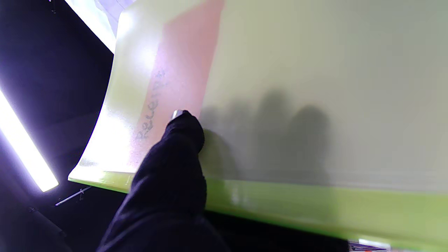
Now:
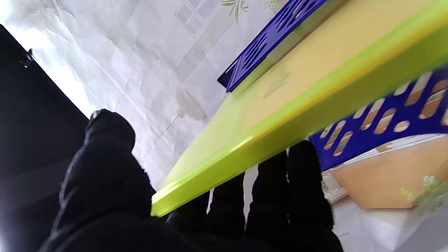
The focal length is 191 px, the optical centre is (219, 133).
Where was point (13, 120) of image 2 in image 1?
[55, 70]
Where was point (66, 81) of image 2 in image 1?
[90, 13]
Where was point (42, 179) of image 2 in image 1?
[88, 125]
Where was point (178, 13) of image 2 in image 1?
out of view
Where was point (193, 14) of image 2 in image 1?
out of view
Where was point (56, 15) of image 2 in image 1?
out of view
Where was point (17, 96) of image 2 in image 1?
[55, 47]
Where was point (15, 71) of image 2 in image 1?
[49, 21]
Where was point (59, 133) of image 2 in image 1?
[97, 84]
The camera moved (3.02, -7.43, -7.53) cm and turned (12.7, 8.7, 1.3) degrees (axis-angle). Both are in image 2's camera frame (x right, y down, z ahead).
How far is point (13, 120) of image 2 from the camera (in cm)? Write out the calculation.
Same point in image 1: (55, 70)
Lens distortion: too large to triangulate
Estimated depth ≈ 216.9 cm
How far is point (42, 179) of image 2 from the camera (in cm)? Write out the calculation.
Same point in image 1: (88, 125)
Lens distortion: small
With the camera's turn undone = (88, 125) rotated by (-12.7, -8.7, -1.3) degrees = (37, 173)
Shift in y = 173 − 179 = -6 px, too small to triangulate
Estimated depth ≈ 195.3 cm
